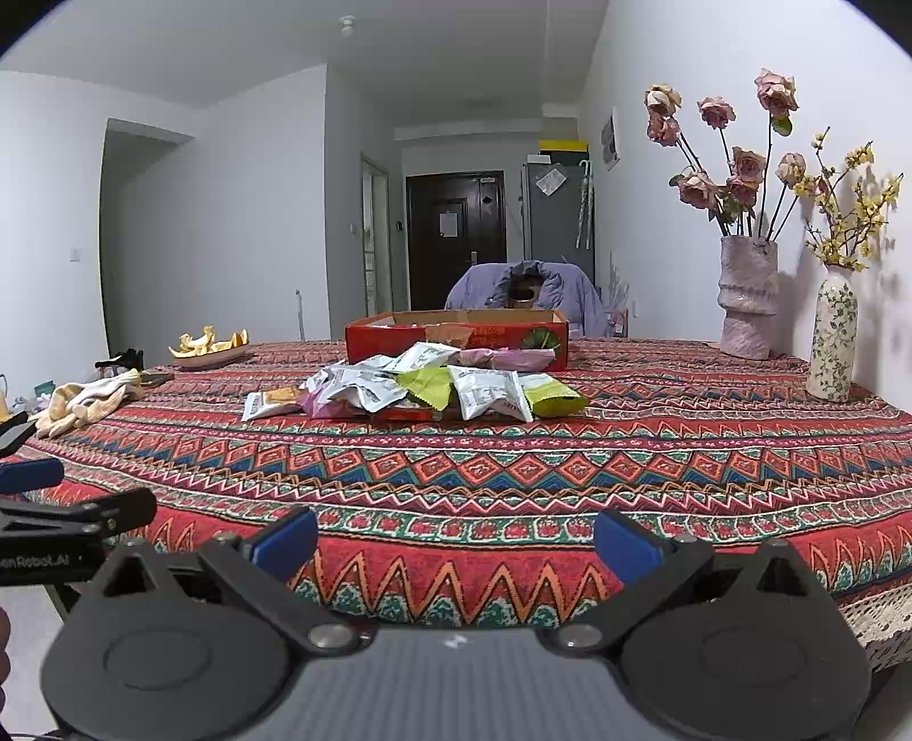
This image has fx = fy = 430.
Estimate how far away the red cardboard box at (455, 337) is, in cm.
62.0
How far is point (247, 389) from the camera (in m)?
0.561
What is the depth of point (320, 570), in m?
0.202
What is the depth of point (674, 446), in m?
0.327
